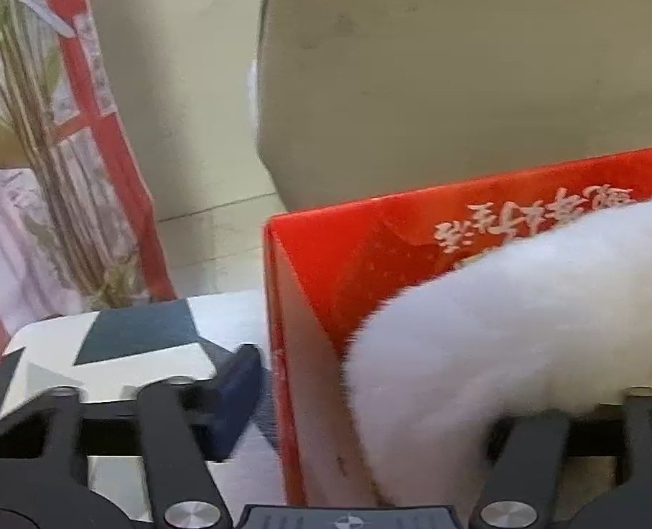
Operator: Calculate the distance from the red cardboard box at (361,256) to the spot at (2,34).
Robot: Roughly 17 inches.
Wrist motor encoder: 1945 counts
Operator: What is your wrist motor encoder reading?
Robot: 1945 counts
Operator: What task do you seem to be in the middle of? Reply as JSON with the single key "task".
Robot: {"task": "putting a fluffy white item into a box or taking it out"}
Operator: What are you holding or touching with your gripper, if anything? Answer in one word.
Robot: Plush
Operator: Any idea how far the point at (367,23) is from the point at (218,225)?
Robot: Roughly 53 inches.
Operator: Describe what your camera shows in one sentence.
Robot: A fluffy white item sits in an open red box with pale lettering, with dark gripper fingers in front, a white and grey patterned surface at the lower left and a floral print with red bands at the upper left.
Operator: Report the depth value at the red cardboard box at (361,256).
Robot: Roughly 12 inches.
